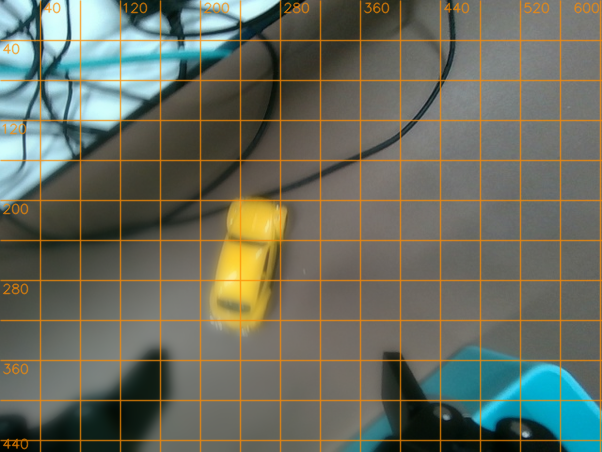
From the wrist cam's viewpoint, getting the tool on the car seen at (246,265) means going up.
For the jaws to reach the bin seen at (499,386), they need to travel 126 mm to the right, 38 mm down and 42 mm forward.
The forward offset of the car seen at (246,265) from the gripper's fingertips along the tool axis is 122 mm.
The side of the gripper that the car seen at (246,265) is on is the left.
